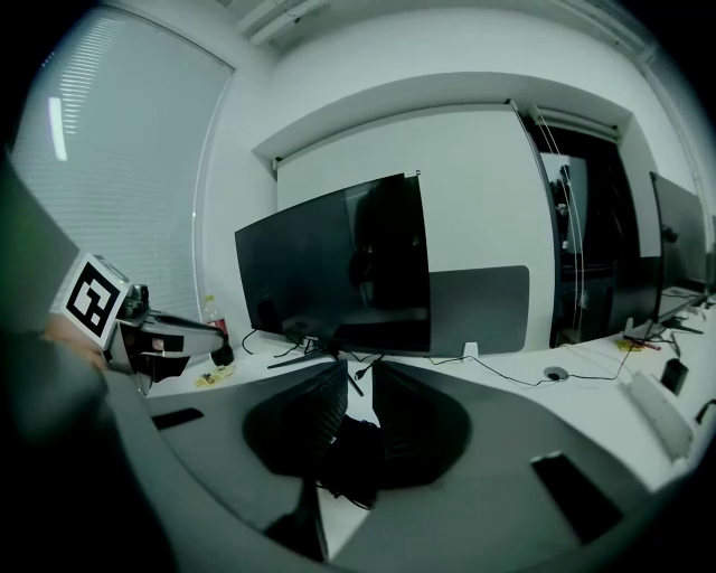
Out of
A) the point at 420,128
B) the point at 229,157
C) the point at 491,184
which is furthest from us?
the point at 229,157

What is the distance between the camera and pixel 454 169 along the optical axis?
550 millimetres

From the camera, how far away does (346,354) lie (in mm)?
552

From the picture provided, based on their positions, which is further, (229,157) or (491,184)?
(229,157)

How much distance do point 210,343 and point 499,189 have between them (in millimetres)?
888

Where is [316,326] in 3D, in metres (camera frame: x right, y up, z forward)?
(-0.119, -0.120, 0.440)

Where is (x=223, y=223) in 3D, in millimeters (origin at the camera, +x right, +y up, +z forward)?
(-656, 279, 658)

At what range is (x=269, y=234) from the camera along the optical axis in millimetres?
459

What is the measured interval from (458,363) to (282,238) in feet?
1.948

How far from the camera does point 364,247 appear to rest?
0.348 metres

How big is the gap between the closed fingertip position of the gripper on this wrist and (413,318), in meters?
0.255

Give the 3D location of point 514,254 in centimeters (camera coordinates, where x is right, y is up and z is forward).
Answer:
(57.4, 10.1, 50.2)

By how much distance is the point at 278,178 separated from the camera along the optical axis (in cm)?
89.4

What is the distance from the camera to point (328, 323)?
1.383 ft

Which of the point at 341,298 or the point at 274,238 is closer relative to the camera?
the point at 341,298

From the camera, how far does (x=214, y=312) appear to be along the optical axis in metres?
0.491

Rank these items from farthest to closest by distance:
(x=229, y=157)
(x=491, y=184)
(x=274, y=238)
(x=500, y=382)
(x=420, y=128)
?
1. (x=229, y=157)
2. (x=420, y=128)
3. (x=491, y=184)
4. (x=274, y=238)
5. (x=500, y=382)

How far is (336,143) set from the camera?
2.394ft

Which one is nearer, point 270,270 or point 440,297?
point 440,297

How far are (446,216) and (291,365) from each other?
76.3cm

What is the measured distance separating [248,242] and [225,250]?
1.005 feet

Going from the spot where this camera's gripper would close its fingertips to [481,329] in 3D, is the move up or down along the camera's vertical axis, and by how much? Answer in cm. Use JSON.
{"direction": "down", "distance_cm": 7.4}

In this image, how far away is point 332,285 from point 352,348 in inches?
10.62

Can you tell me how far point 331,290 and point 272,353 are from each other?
1.361ft

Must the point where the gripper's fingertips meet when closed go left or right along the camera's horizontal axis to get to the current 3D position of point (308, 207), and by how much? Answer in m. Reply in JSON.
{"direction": "left", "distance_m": 0.121}

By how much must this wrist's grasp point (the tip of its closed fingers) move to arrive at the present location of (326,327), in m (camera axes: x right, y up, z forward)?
(-0.082, -0.066, 0.320)

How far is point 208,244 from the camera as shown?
59.7 centimetres
